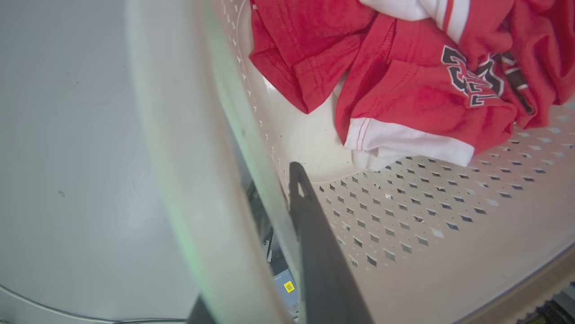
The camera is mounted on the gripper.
Camera-to-point at <111, 32> range? In cm, please. No need to be exact. Spell it out.

thirty-six centimetres

Camera-to-point at <42, 157> range? In cm, please. No need to be exact. Spell it out.

thirty-nine centimetres

Camera-to-point at <115, 138> range? In cm, please. No need to be exact. Spell it out.

forty centimetres

Camera-to-point at <95, 57> range? In cm, please. No need to be exact. Spell it out.

thirty-seven centimetres

Camera-to-point at <82, 263> range? In cm, please. No need to be exact. Spell it out.

forty-seven centimetres

Camera-to-point at <64, 263> range? In cm, please. No need to be exact. Spell it out.

forty-seven centimetres

Tell me the distance from the viewpoint to the point at <111, 148>. In cm, please. No need to be exact. Spell it out.

forty-one centimetres

how far away is the point at <111, 32> from the point at <115, 138>
In cm, please. No need to be exact. Spell it out.

nineteen centimetres

